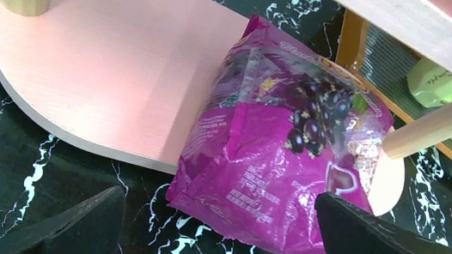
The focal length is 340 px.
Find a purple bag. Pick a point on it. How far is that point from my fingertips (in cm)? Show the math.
Where the fingertips would meet: at (222, 201), depth ≈ 14.9 cm
Purple bag: at (285, 132), depth ≈ 18.5 cm
Forward = object depth - fingertip depth = 18.5 - 14.9 = 3.6 cm
Right of the fingertips ≈ 3.5 cm
Down from the fingertips ≈ -3.3 cm
Distance = √(forward² + right² + down²) = √(3.6² + 3.5² + (-3.3)²) = 6.0 cm
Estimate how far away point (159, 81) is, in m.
0.248
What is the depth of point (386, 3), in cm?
10.7
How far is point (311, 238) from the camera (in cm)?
11.7
